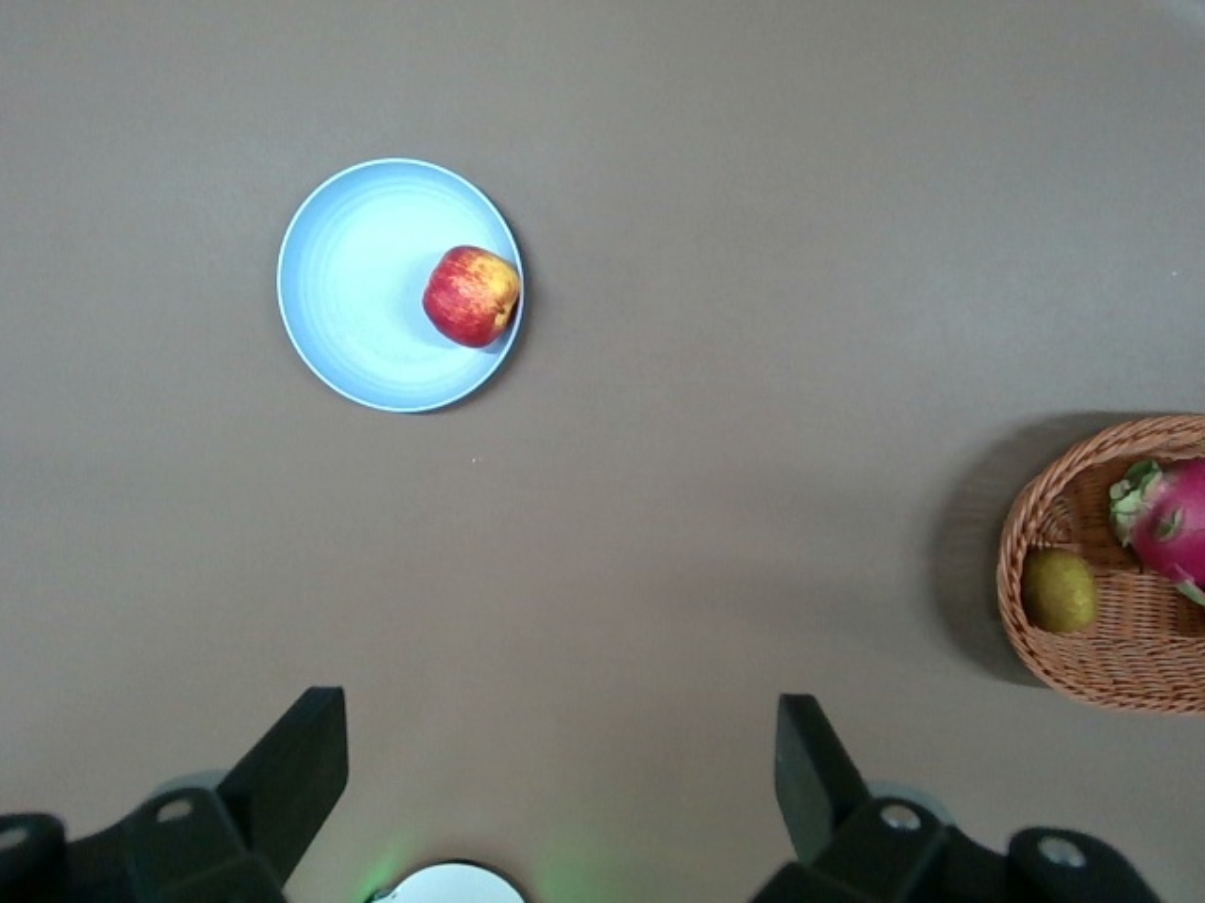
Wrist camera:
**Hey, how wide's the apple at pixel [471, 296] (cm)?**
That'd be about 6.4cm.

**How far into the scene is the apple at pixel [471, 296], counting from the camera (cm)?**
Depth: 54.3cm.

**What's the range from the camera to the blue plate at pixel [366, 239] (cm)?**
59.5cm or so.

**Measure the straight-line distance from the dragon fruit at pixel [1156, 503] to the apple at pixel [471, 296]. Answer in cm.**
I get 53.8cm.

